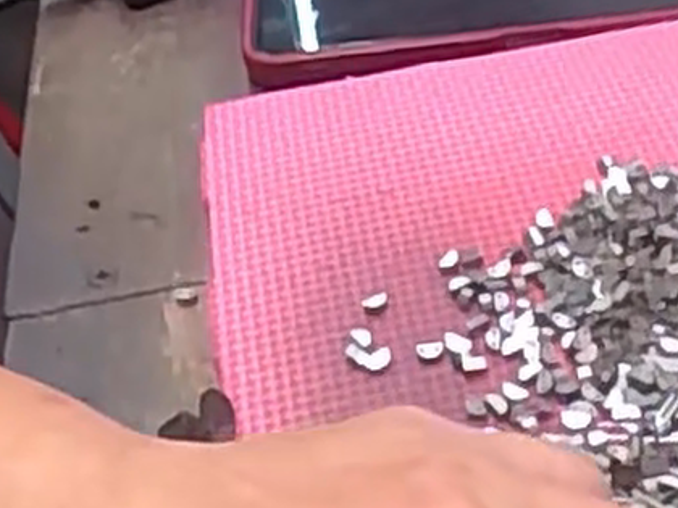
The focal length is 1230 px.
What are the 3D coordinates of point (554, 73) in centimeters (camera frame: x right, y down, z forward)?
(6.9, -5.8, 38.8)

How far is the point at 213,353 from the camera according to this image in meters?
0.330

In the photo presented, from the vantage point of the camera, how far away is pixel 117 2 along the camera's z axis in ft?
1.538

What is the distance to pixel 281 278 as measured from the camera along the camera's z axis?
33.7cm

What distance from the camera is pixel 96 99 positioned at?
1.415ft

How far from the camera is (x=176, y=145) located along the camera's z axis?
400 mm

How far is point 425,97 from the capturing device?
38.7 cm

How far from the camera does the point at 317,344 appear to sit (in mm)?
319

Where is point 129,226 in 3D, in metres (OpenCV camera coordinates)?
(-0.063, -0.009, 0.384)

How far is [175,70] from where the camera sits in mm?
437

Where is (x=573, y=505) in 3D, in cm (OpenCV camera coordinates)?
(3.9, 4.2, 20.8)

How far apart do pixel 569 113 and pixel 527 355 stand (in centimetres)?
9.6

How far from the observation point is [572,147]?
354mm
